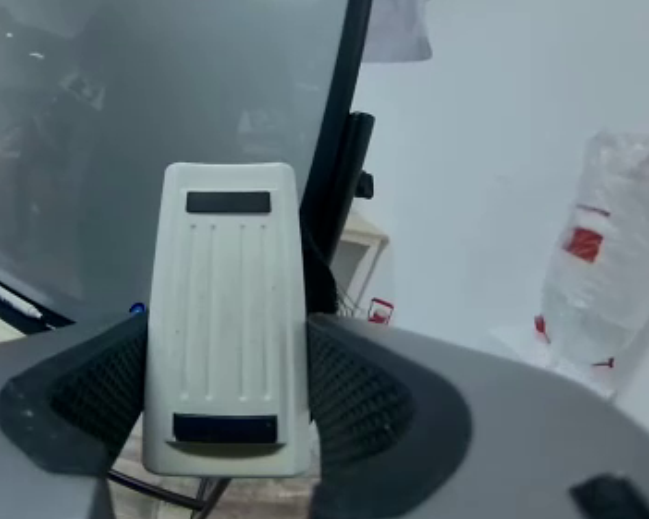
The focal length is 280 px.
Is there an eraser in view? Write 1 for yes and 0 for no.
1
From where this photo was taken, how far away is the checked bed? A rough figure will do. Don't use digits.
Not in the image.
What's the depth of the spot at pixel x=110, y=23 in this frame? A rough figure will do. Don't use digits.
Fourteen centimetres.
